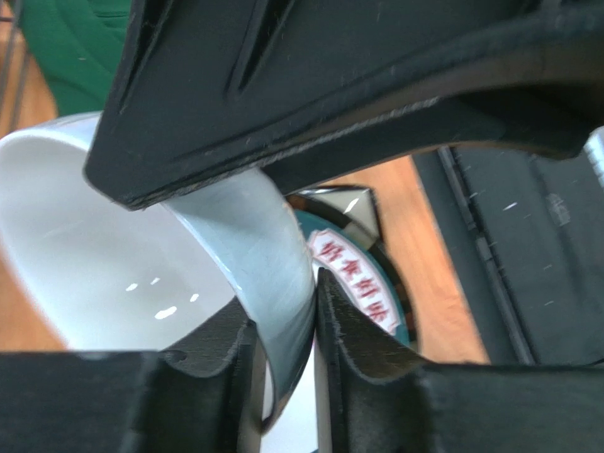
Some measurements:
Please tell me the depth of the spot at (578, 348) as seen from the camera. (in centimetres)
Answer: The spot at (578, 348) sits about 32.6 centimetres away.
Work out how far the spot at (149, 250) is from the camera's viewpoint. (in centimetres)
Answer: Maybe 16.9 centimetres.
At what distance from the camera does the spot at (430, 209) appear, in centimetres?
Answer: 34.7 centimetres or so.
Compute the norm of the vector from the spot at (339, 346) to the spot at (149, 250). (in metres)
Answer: 0.115 metres or so.
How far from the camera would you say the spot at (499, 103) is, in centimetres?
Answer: About 13.9 centimetres.
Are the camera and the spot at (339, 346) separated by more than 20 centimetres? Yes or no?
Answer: no
